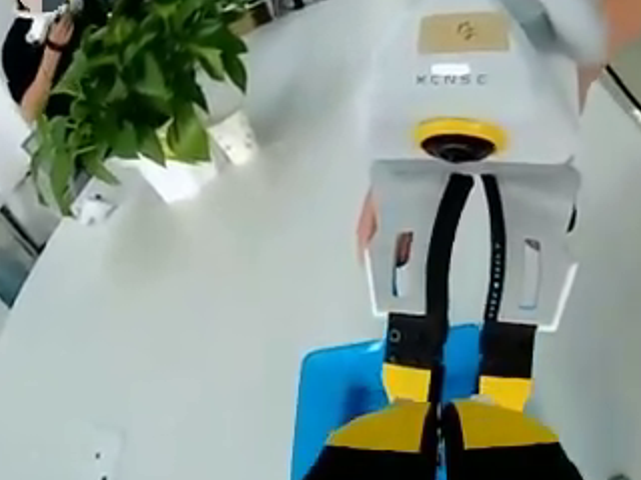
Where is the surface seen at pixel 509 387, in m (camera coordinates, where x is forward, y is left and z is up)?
(0.144, -0.069, -0.058)

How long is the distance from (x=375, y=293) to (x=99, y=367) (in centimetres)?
45.7

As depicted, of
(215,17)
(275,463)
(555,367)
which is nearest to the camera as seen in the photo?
(555,367)

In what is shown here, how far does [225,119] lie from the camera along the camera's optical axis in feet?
2.008

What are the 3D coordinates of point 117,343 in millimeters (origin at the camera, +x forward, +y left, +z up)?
(491, 268, -130)

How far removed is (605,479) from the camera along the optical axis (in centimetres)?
17.5

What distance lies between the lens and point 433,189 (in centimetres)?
16.6

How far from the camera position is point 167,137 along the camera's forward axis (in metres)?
0.545

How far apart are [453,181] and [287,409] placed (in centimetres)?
23.7

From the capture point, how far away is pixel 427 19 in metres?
0.106

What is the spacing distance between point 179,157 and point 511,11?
0.528 m

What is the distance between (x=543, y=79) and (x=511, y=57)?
0.044 ft

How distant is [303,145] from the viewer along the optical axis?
623 millimetres

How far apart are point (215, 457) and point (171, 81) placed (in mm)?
455

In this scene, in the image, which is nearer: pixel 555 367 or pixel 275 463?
pixel 555 367

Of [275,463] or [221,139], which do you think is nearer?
[275,463]

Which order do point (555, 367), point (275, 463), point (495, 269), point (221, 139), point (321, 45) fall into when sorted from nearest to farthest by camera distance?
point (495, 269)
point (555, 367)
point (275, 463)
point (221, 139)
point (321, 45)

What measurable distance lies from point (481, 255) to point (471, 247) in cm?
1.3

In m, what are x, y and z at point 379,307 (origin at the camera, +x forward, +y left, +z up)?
(0.174, -0.024, -0.028)

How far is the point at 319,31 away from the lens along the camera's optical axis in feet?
3.778

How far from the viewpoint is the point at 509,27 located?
0.318 ft

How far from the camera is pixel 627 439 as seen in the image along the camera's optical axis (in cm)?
18.3

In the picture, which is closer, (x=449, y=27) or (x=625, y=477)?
(x=449, y=27)
